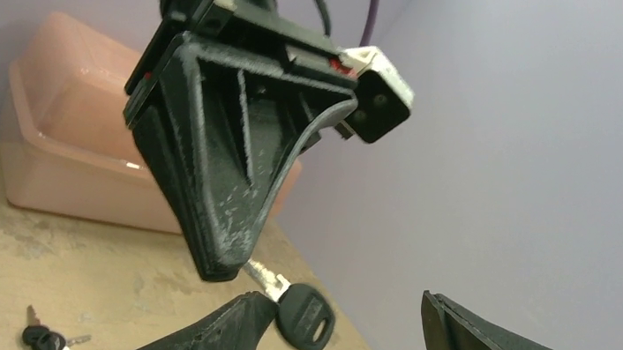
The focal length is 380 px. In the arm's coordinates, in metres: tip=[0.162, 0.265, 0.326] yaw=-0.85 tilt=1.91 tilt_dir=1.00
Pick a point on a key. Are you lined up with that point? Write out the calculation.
Key: at (304, 317)
Where the gripper would land if it went straight down: (306, 324)
Gap right in the picture ≈ -0.002 m
Gap up in the picture ≈ 0.002 m
Picture right, in the arm's axes = (cos(yaw), sin(yaw)) = (cos(-0.85), sin(-0.85)) = (0.660, -0.751)
Picture up, in the arm's axes = (-sin(yaw), cos(yaw)) = (0.751, 0.660)
Move = gap right * picture right + gap up * picture up = -0.002 * (0.660, -0.751) + 0.002 * (0.751, 0.660) = (0.000, 0.003) m
Goal = tip + move = (0.162, 0.265) + (0.000, 0.003) = (0.162, 0.268) m
Length of the move = sqrt(0.000^2 + 0.003^2) = 0.003 m
Lined up (within 0.02 m)? 0.003 < 0.02, so yes
